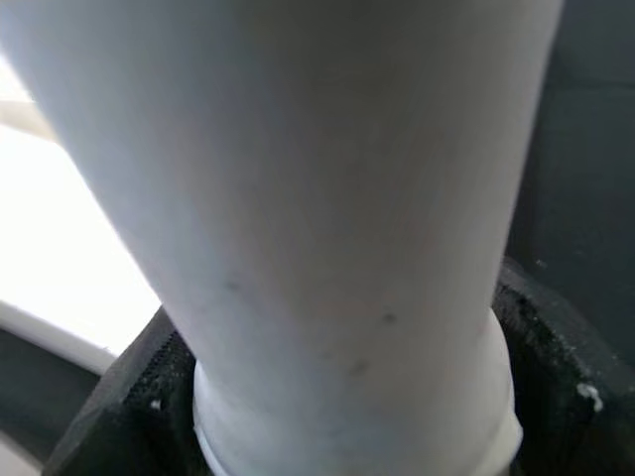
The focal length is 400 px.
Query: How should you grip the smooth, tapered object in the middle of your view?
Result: Gently but firmly, so it doesn't slip
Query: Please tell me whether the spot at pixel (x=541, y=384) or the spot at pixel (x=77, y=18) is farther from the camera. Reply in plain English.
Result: the spot at pixel (x=541, y=384)
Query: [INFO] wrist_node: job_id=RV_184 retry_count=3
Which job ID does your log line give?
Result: RV_184
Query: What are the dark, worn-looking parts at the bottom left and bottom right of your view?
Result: Your gripper's fingers
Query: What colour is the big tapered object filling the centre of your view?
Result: Pale grey or off-white
